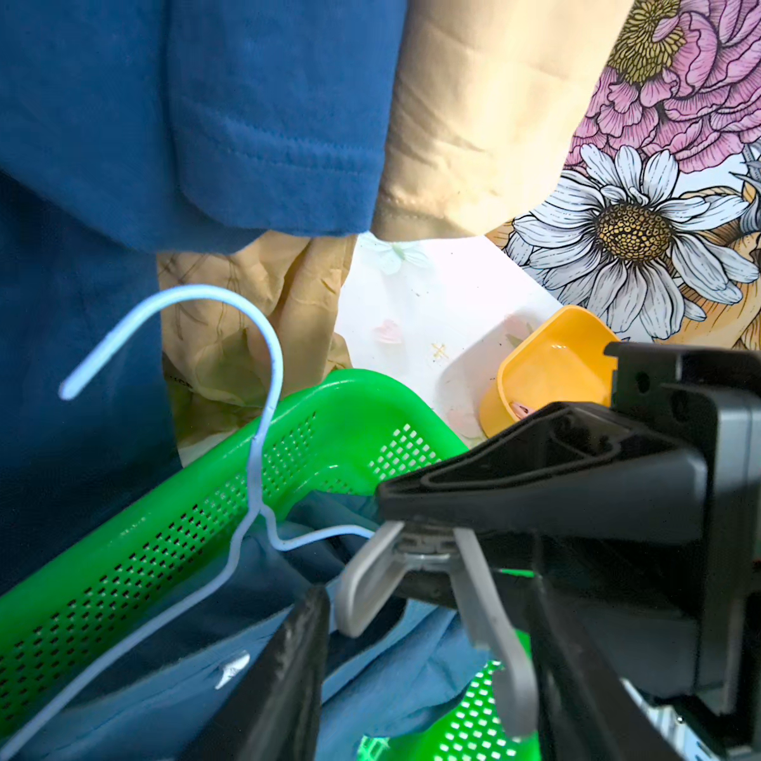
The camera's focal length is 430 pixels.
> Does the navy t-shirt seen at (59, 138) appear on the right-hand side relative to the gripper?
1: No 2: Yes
1
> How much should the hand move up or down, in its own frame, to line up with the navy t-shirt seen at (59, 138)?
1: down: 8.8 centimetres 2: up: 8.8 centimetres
2
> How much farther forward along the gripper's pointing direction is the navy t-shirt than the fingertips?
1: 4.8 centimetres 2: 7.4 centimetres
1
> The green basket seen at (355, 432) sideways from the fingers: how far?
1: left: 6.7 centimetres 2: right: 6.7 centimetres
1
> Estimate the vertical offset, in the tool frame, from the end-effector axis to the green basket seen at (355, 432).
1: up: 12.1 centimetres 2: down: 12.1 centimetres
2
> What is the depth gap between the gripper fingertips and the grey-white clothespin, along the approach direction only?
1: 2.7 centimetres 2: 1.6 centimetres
2
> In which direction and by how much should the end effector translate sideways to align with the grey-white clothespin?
left: 0.8 centimetres
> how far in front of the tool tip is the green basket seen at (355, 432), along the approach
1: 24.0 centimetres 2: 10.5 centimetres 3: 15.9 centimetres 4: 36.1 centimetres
1
